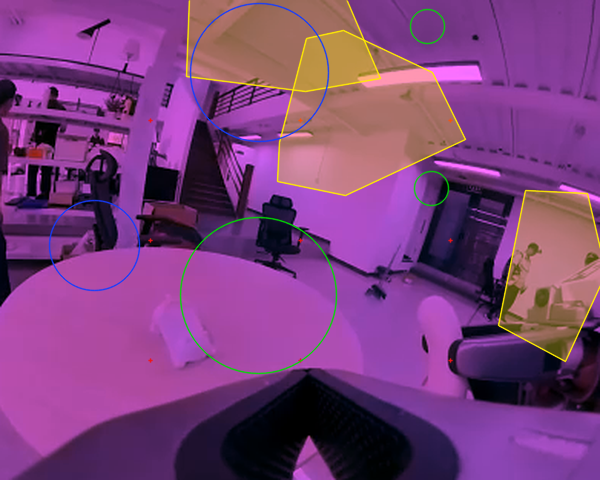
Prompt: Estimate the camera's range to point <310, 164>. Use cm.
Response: 574 centimeters.

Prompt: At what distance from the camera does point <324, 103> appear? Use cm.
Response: I'd say 377 centimeters.

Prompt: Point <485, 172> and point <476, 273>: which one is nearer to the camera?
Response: point <485, 172>

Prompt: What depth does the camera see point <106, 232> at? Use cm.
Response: Point <106, 232> sits about 109 centimeters away.

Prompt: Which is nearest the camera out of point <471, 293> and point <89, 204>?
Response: Point <89, 204>, I think.

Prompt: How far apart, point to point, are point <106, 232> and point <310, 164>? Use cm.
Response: Best guess: 518 centimeters.

